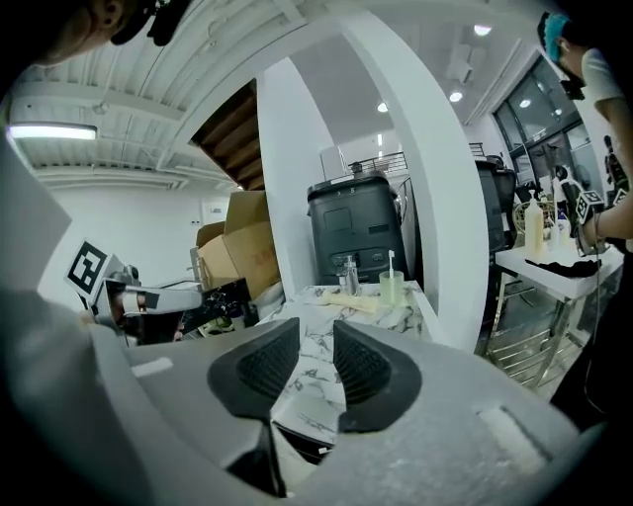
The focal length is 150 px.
### I want the one farther from the camera, the point at (393, 214) or the point at (425, 147).
The point at (393, 214) lies farther out.

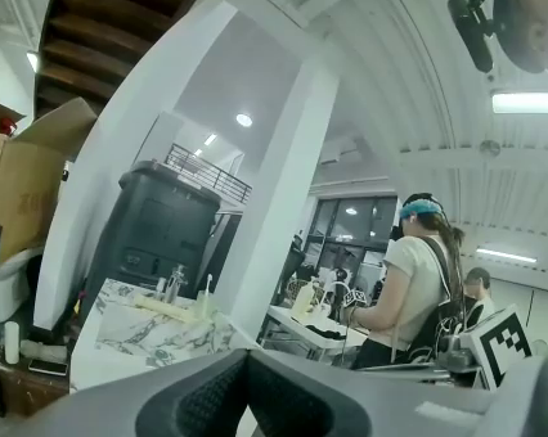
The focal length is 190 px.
### I want the one farther from the camera, the point at (211, 314) or the point at (238, 161).
The point at (238, 161) lies farther out.

